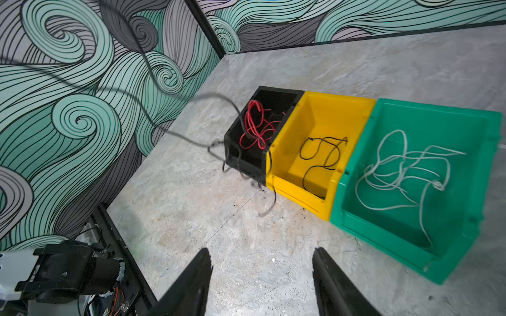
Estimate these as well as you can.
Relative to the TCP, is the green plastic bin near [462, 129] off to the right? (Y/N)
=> Y
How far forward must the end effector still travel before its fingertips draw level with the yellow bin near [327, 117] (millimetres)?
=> 275
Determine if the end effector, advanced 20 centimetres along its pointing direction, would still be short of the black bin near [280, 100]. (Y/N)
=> Y
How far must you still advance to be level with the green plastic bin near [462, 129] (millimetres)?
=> 139
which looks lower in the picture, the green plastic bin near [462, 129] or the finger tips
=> the finger tips
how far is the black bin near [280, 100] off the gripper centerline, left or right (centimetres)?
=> right by 4.9
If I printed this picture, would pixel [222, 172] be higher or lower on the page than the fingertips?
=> higher
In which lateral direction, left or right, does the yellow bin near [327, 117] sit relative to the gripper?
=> right
